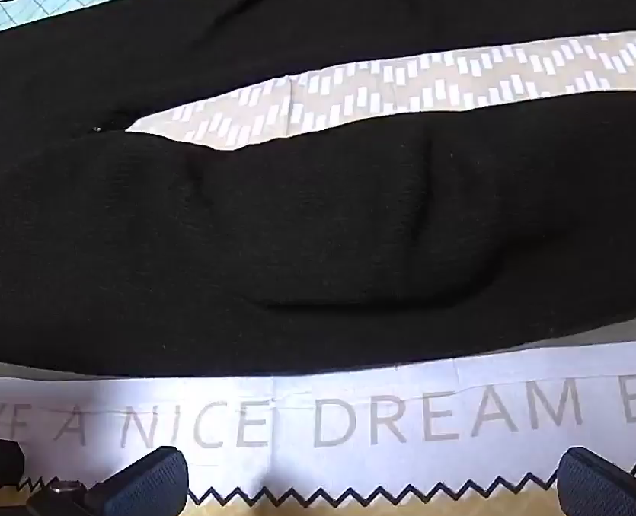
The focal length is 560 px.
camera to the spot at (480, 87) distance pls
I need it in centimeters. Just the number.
28.4
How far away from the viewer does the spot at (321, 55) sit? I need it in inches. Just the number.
12.8
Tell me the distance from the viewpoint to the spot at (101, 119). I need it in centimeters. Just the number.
33.3
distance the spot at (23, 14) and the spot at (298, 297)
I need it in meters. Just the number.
0.425
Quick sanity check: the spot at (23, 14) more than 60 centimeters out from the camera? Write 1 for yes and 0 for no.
0
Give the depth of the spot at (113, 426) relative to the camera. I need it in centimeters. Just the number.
21.4
